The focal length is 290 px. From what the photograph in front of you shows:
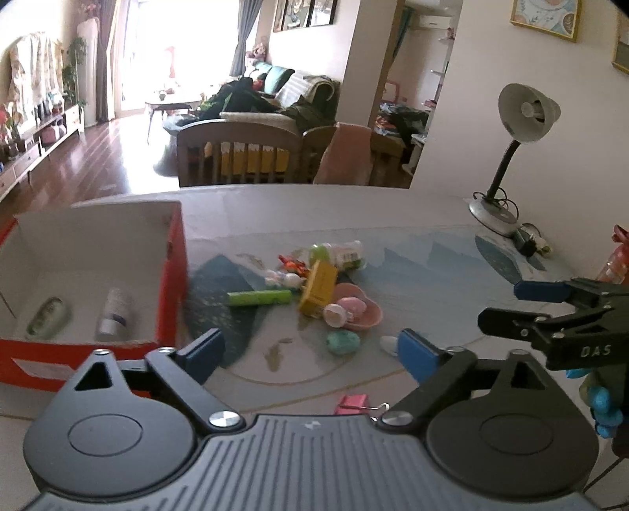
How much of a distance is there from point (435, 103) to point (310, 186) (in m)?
2.879

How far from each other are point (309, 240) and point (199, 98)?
321.5 cm

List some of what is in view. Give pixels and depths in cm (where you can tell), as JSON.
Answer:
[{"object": "lamp", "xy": [523, 117], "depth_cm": 48.3}, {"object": "sofa", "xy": [283, 79]}]

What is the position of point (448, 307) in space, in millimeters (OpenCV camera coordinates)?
(218, 73, 429)

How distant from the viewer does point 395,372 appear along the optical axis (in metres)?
0.326

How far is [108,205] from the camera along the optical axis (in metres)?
0.310

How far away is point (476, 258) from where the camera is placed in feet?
1.848

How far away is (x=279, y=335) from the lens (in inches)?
13.55

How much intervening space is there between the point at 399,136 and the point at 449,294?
3.362m

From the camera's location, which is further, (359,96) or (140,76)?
(140,76)

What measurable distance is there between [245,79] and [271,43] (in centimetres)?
243.4

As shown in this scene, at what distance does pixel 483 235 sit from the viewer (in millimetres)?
652

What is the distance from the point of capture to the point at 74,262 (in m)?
0.336

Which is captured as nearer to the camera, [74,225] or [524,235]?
[74,225]

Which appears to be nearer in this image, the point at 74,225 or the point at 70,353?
the point at 70,353

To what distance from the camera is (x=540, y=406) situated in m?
0.051

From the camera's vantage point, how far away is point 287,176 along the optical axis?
3.419 feet

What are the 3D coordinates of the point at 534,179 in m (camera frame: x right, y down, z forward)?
(0.764, -0.284, 0.765)
